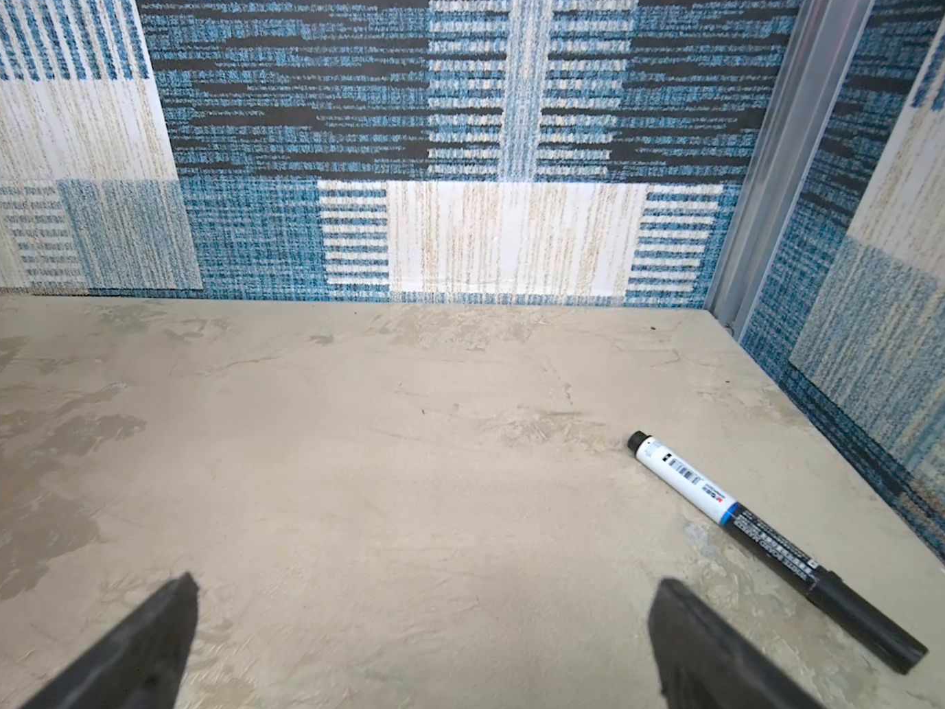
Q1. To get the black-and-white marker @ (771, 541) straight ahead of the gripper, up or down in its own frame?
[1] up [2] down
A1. [2] down

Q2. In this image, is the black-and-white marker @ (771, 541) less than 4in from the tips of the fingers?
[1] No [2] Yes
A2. [1] No

